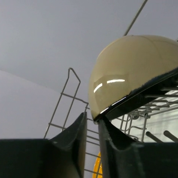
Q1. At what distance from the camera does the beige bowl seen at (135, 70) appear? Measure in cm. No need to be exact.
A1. 10

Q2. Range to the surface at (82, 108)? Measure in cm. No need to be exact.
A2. 77

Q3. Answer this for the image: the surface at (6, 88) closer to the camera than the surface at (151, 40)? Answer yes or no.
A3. No.

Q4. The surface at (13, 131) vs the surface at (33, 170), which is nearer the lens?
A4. surface at (33, 170)

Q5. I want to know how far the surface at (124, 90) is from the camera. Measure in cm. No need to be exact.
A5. 10

